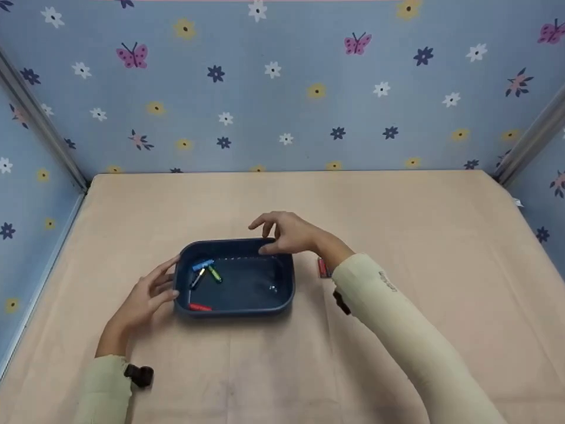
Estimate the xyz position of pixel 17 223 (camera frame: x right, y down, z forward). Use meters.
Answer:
(-0.603, 0.026, 0.658)

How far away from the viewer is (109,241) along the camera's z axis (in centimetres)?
72.7

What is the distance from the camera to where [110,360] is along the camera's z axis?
19.12 inches

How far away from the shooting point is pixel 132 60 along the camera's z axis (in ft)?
2.097

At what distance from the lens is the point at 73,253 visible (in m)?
0.705

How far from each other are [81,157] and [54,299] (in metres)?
0.393

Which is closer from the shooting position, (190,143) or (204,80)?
(204,80)

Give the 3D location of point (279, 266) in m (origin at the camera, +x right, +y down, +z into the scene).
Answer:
(-0.007, 0.122, 0.688)

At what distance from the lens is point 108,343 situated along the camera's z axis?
1.660ft

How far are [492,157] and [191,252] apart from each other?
83.6 cm

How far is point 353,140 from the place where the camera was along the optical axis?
0.828 meters

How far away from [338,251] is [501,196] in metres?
0.574

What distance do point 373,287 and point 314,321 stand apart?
0.229 metres

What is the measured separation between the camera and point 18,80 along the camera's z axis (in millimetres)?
629

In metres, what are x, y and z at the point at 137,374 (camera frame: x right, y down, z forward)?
(-0.251, 0.281, 0.514)

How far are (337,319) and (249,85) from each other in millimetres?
541

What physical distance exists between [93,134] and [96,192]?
159 millimetres

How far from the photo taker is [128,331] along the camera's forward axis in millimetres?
538

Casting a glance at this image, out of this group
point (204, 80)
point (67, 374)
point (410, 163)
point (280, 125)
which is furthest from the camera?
point (410, 163)

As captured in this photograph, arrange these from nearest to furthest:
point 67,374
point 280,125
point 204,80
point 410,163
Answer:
point 67,374, point 204,80, point 280,125, point 410,163

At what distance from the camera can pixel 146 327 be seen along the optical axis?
24.18 inches

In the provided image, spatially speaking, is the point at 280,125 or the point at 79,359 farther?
the point at 280,125
